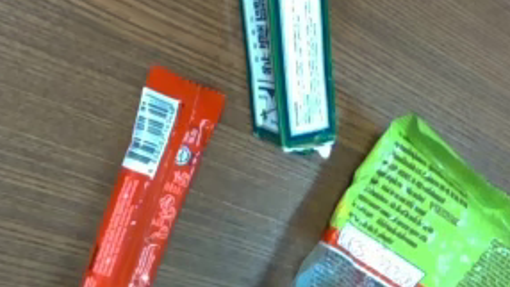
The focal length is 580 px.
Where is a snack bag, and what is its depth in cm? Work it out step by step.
Location: (179, 109)
Endpoints: (96, 245), (156, 268)
Size in the image = √((156 - 96)² + (268 - 245)²) = 64 px
Actual size ≈ 2.7 cm
Distance = focal length × actual size / size in the image = 580 × 2.7 / 64 = 24.5 cm
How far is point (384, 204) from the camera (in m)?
0.265
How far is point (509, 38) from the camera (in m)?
0.304
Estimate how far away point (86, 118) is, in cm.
22.8
